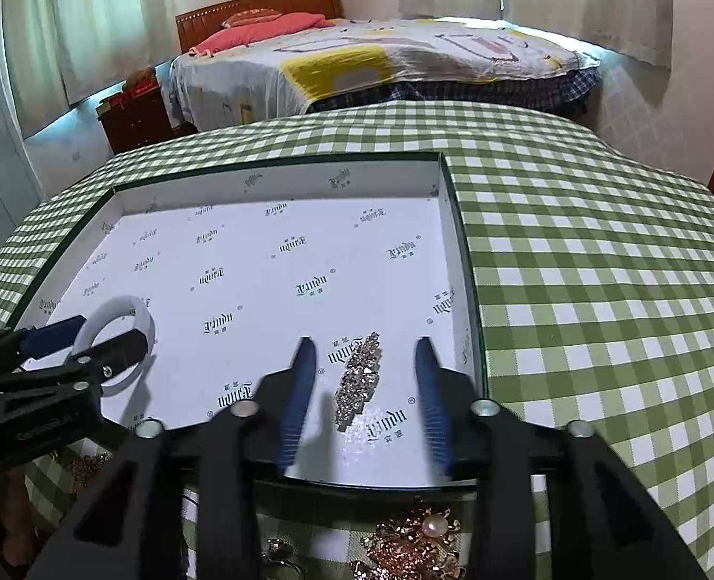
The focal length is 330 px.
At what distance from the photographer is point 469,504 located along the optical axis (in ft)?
0.337

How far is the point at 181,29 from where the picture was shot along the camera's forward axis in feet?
4.845

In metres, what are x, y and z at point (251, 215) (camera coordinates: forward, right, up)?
(0.242, -0.083, 0.057)

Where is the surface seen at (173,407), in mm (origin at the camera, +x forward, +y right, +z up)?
(140, -94, -62)

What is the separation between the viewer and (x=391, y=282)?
0.182m

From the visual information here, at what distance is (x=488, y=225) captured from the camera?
0.210m

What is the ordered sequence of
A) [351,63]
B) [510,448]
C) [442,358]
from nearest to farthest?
[510,448], [442,358], [351,63]

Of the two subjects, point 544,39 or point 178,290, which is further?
point 544,39

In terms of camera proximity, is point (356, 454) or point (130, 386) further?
point (130, 386)

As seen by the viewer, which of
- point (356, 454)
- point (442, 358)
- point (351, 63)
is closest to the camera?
point (356, 454)

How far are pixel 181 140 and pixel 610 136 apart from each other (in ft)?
5.517

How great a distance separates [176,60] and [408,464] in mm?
2448

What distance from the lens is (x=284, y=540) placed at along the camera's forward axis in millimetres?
99

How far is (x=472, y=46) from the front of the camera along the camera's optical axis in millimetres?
696

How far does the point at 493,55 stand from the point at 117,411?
105.8 cm

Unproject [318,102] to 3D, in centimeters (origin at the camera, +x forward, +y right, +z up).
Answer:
(49.2, -6.8, 32.0)

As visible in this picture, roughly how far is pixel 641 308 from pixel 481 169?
179 millimetres

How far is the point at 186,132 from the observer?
1.854 metres

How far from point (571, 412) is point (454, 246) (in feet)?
0.347

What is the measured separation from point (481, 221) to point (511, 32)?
4.694 ft

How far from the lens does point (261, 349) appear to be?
16.1 centimetres

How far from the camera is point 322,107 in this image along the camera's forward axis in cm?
50.0

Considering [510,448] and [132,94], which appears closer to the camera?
[510,448]
